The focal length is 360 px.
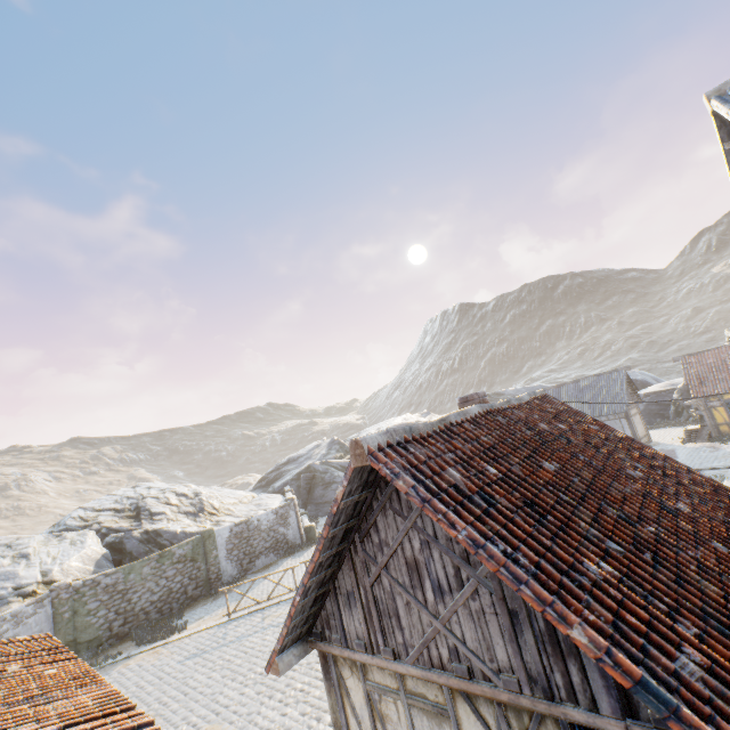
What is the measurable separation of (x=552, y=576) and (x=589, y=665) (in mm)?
913

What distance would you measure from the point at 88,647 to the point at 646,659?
21.1 m

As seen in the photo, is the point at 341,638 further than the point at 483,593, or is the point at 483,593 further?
the point at 341,638

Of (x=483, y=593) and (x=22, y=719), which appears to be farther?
(x=22, y=719)

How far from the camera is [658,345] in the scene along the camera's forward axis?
7394 centimetres

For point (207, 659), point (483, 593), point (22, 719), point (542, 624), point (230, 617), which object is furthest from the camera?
point (230, 617)

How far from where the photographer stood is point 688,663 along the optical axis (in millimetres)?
2920

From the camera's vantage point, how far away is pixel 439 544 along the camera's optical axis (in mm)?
4387

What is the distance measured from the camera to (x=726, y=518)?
6.11 metres

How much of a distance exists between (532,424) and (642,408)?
38576mm

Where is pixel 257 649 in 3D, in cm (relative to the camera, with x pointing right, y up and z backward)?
(-368, -970, -1245)

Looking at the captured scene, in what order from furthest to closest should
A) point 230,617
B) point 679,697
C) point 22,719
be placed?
point 230,617, point 22,719, point 679,697

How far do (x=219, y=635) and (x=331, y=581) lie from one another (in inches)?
487

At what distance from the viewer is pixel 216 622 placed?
1545 centimetres

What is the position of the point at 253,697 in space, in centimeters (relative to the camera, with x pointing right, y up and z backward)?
(-303, -907, -995)

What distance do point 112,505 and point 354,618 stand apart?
1139 inches

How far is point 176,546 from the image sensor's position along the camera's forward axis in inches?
746

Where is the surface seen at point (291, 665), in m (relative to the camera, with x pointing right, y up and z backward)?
(-1.14, -4.66, -5.66)

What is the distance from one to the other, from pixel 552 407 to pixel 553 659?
6.31m

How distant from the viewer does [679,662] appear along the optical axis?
293 cm

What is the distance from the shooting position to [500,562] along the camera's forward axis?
328 cm

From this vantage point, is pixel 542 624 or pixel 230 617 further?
pixel 230 617

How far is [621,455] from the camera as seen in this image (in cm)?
734
